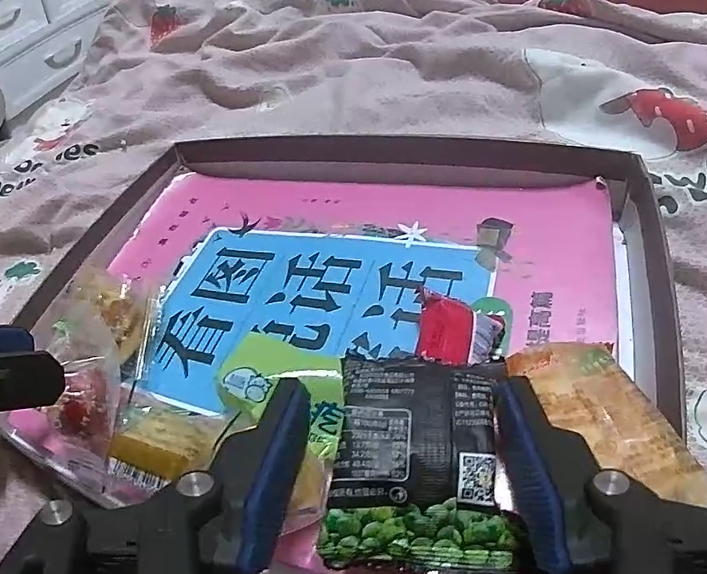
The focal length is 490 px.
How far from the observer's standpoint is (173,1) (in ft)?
1.940

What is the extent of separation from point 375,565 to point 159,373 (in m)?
0.145

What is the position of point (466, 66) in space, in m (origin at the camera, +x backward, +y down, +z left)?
(-0.344, -0.170, -0.085)

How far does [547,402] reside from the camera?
5.15 inches

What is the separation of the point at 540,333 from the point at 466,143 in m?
0.120

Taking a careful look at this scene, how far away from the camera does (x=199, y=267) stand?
26.6 cm

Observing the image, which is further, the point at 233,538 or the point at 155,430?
the point at 155,430

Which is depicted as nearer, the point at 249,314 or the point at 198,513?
the point at 198,513

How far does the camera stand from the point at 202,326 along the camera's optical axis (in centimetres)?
23.2

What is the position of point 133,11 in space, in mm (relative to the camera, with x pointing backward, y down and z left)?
(-594, -400, 341)

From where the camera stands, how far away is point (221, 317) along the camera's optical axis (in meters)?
0.234

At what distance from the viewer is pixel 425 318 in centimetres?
18.0

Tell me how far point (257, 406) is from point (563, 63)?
29.1 cm

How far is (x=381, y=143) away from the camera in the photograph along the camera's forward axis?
0.901 feet

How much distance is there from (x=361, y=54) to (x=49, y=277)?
333mm

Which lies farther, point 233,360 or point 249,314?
point 249,314

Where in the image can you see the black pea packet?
[422, 471]

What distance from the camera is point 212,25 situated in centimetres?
52.7
